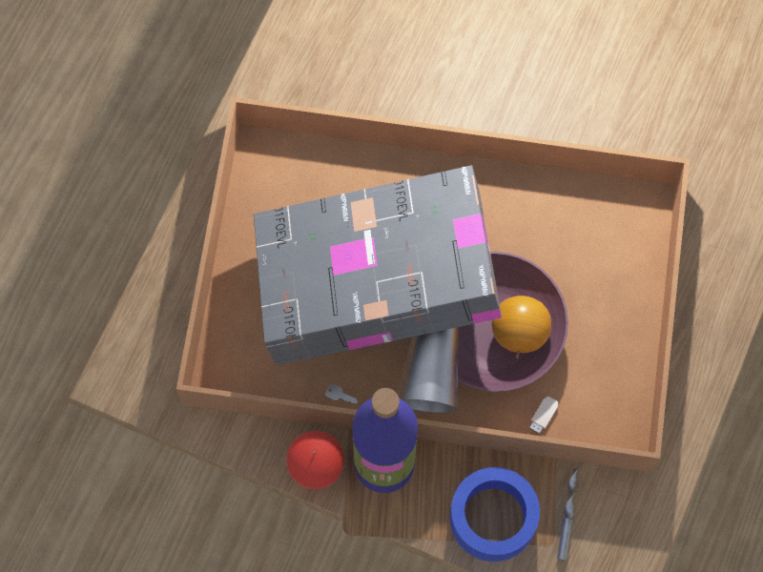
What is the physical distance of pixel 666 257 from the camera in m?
2.344

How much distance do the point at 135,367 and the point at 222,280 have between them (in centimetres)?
15.9

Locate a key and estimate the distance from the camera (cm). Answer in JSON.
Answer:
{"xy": [339, 395], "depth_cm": 228.0}

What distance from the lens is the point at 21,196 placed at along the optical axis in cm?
316.8

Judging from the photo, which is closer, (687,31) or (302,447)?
(302,447)

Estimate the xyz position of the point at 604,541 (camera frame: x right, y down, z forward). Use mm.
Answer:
(277, 319, 2226)

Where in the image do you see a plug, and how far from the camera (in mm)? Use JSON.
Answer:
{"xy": [544, 414], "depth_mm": 2267}

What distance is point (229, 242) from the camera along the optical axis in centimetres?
234.9

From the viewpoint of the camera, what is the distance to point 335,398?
2.279 meters

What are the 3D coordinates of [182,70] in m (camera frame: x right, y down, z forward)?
(-0.361, -0.392, 3.249)

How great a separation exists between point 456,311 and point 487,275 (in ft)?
0.190

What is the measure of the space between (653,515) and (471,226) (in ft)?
1.408

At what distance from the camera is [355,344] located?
7.192ft

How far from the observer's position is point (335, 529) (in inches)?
117.23

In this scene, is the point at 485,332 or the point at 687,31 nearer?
the point at 485,332

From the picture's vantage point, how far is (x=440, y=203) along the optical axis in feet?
7.293

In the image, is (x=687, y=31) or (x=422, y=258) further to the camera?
(x=687, y=31)

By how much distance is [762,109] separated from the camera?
2.417 meters

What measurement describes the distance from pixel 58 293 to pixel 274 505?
0.535 m
